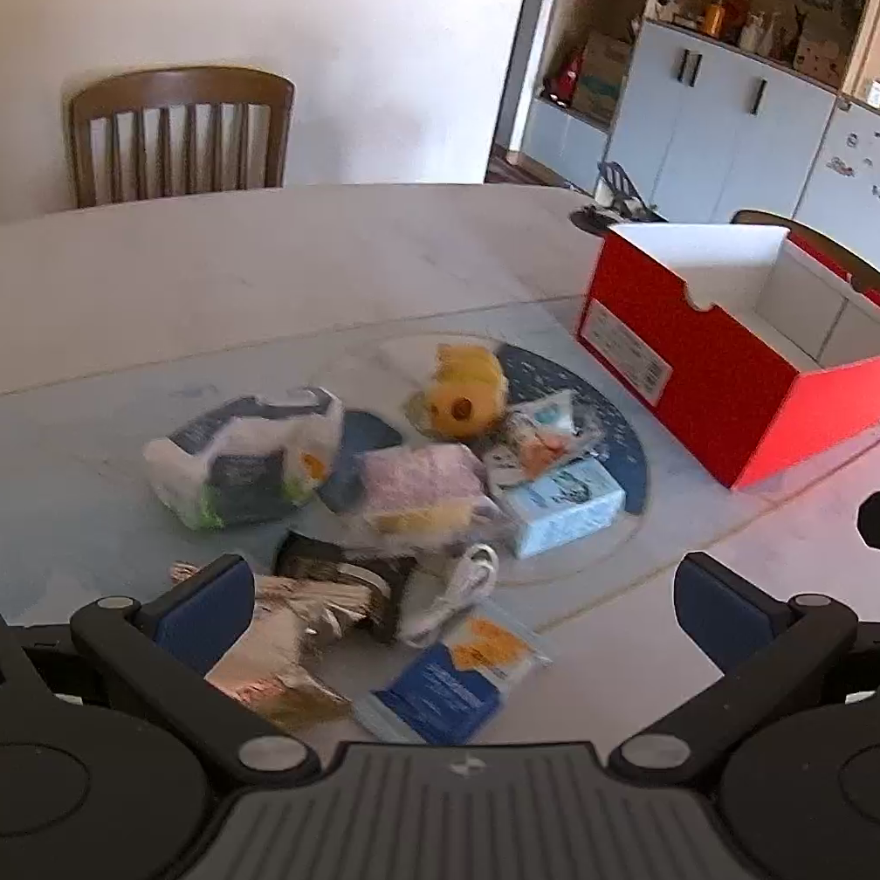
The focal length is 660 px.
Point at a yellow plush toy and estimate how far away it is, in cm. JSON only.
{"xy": [463, 391], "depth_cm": 40.6}
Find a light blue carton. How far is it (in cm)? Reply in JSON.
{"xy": [564, 505], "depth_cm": 36.0}
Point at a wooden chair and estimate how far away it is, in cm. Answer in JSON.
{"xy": [180, 131], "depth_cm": 113.4}
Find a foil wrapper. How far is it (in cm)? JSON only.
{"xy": [281, 637], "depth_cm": 24.9}
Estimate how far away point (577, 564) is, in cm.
36.8
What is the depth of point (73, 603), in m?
0.278
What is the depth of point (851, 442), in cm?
52.9
